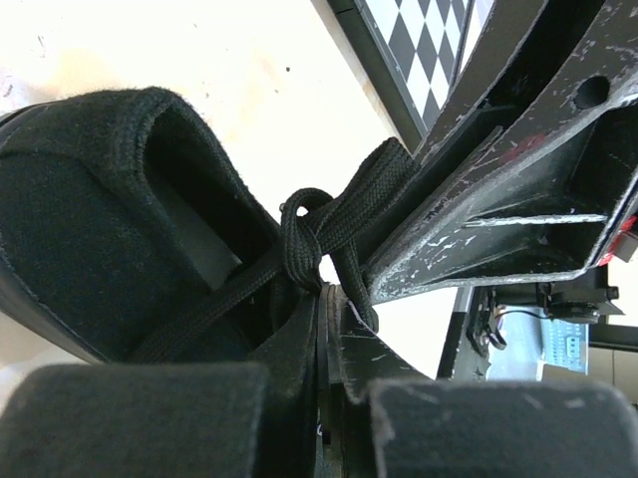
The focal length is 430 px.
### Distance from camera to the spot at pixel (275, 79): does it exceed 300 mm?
No

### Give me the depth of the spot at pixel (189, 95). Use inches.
7.1

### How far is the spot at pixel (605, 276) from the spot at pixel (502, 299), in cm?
12.7

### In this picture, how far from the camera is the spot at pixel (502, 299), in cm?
54.3

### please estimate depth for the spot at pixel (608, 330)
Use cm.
392.8

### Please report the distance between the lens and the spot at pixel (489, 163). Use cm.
11.7

